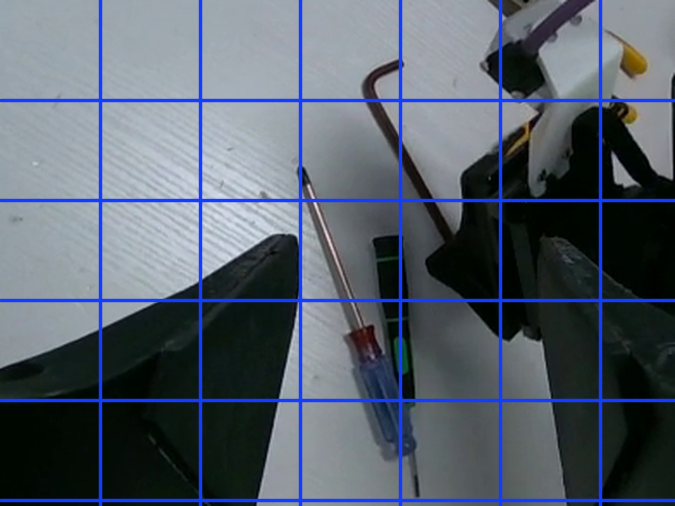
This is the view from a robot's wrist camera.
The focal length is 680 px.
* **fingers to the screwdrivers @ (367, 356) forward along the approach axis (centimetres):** 7.8
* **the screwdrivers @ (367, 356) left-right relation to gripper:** left
